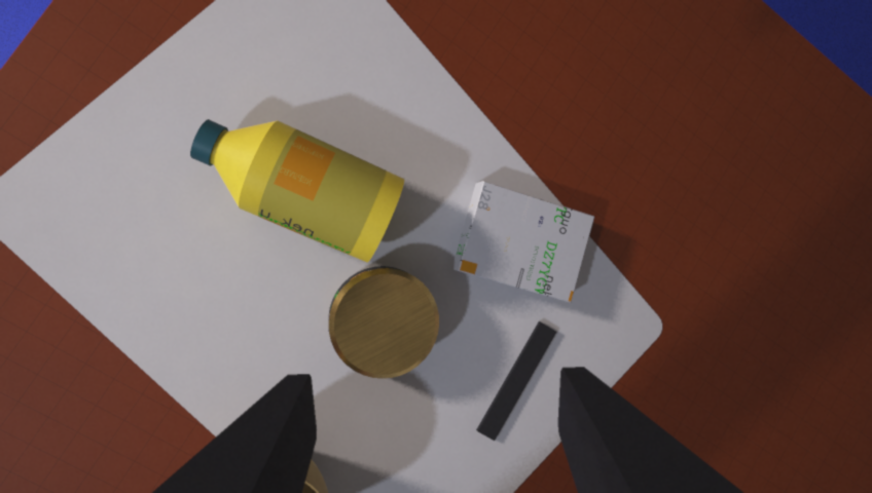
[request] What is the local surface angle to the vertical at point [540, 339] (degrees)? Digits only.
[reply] 90
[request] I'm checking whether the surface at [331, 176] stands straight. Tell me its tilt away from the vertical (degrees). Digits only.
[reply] 72
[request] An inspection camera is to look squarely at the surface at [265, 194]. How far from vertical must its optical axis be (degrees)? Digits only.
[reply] 33
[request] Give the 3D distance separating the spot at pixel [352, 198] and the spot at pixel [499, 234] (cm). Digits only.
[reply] 13
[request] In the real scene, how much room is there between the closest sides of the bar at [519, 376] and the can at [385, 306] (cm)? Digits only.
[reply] 8
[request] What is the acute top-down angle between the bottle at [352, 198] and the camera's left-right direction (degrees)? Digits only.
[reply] 24
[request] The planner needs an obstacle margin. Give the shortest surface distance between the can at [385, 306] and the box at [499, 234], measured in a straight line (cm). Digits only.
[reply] 3
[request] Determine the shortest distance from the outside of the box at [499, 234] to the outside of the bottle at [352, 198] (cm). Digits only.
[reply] 6
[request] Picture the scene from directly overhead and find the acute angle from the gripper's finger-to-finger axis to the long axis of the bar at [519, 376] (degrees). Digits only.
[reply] 57
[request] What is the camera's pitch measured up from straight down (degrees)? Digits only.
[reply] 11
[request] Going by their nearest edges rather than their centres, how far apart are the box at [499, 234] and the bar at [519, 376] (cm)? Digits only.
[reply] 2
